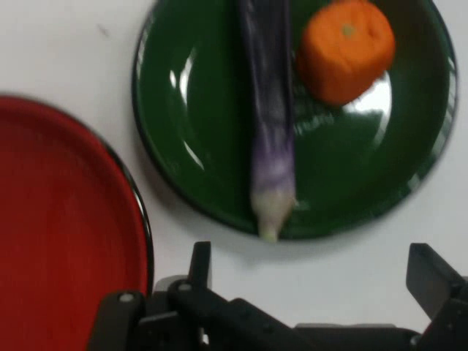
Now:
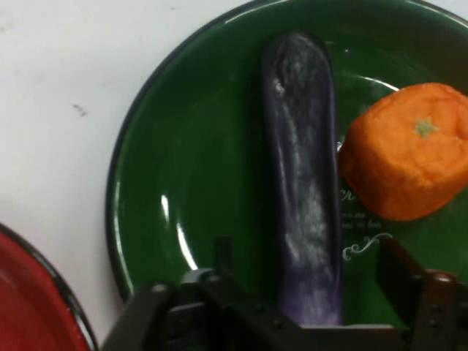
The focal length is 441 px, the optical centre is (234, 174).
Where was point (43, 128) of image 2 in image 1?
[74, 47]
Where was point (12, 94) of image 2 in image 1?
[48, 22]
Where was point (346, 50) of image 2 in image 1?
out of view
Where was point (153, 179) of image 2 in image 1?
[160, 79]
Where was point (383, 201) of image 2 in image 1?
[322, 86]
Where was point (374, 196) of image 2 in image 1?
[317, 84]
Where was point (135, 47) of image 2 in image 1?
out of view
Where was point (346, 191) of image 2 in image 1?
[300, 86]
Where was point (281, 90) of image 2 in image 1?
[251, 9]
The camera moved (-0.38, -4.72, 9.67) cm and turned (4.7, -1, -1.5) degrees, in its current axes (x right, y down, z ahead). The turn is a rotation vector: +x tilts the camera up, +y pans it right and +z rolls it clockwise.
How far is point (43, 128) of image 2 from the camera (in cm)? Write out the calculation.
In image 1: (74, 47)
Lens distortion: small
Without the rotation = (74, 47) rotated by (-4.7, 1, 1.5) degrees = (89, 82)
Parallax in x = 89 - 43 = 46 px
Pixels from centre = 89 - 234 = -145 px
Depth = (focal length · move right - pixels from centre · move ahead) / parallax = (441 · (-0.38) - (-145) · 9.67) / 46 = (-167.58 - (-1402.15)) / 46 = 1234.57 / 46 = 26.8 cm
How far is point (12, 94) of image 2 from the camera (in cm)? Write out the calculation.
In image 1: (48, 22)
Lens distortion: small
Without the rotation = (48, 22) rotated by (-4.7, 1, 1.5) degrees = (65, 58)
Parallax in x = 65 - 12 = 53 px
Pixels from centre = 65 - 234 = -169 px
Depth = (focal length · move right - pixels from centre · move ahead) / parallax = (441 · (-0.38) - (-169) · 9.67) / 53 = (-167.58 - (-1634.23)) / 53 = 1466.65 / 53 = 27.7 cm
